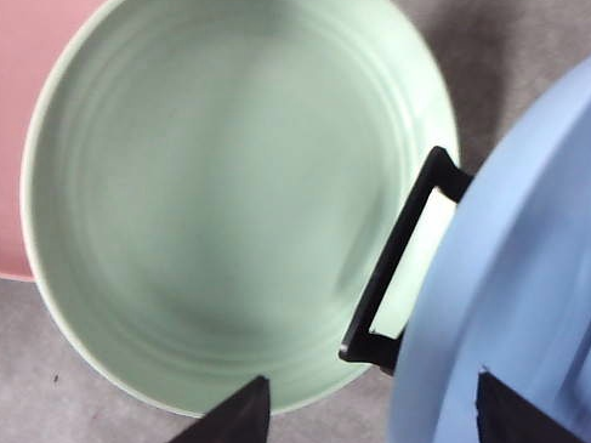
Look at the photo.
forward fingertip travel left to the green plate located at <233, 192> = 14 cm
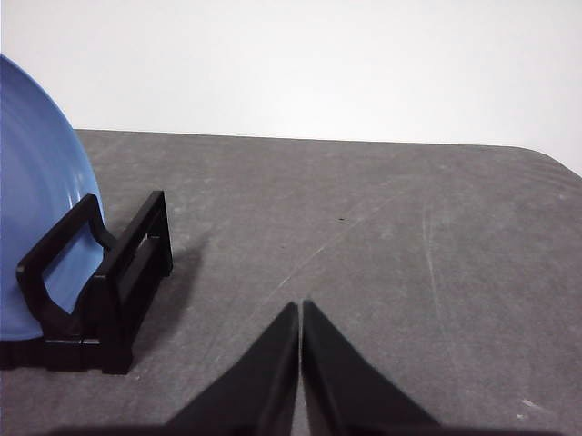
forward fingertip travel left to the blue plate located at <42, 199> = 21 cm
